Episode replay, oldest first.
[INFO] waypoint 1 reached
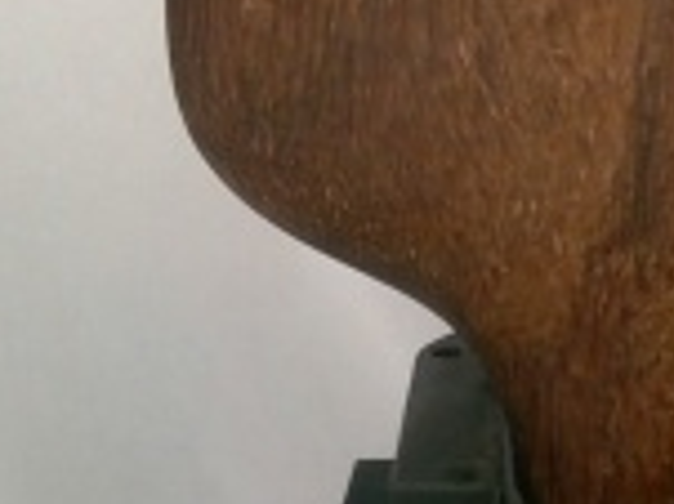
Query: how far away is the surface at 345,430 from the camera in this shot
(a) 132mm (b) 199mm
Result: (b) 199mm
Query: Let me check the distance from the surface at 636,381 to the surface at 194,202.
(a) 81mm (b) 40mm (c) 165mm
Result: (c) 165mm
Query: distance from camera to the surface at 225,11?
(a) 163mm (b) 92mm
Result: (b) 92mm
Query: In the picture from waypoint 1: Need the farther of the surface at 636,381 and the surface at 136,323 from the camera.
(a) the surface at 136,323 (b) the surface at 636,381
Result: (a) the surface at 136,323
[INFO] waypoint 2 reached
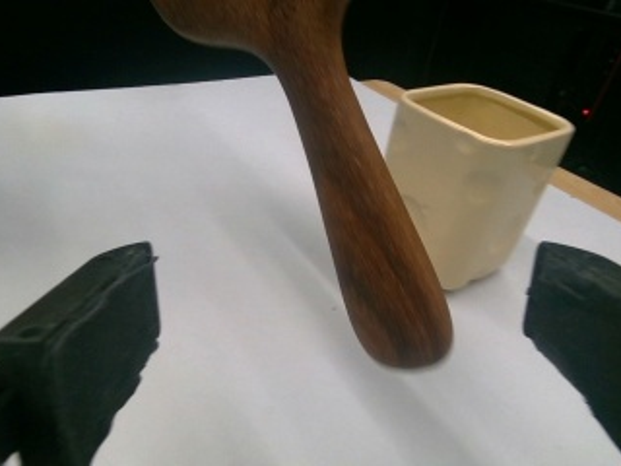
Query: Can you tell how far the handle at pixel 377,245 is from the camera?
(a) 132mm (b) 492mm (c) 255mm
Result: (a) 132mm
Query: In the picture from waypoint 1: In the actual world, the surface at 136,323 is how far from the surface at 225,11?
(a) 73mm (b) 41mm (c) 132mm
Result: (c) 132mm
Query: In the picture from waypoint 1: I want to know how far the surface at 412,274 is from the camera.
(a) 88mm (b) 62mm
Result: (a) 88mm
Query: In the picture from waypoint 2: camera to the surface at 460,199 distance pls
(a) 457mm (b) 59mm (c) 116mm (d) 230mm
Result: (d) 230mm
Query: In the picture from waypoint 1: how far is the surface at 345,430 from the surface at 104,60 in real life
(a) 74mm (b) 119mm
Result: (b) 119mm
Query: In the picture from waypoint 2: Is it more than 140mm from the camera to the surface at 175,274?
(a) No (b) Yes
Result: (b) Yes
